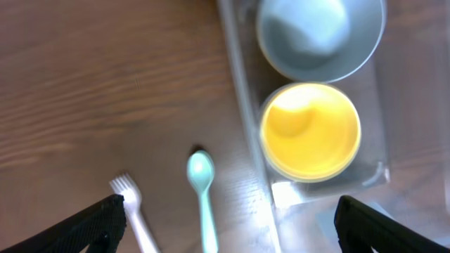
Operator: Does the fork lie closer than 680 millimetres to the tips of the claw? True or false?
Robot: true
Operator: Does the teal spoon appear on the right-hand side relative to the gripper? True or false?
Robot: false
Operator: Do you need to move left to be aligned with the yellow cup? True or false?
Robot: false
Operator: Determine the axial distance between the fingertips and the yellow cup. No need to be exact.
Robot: Around 116 millimetres to go.
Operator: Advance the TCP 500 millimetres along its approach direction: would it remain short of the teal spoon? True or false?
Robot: false
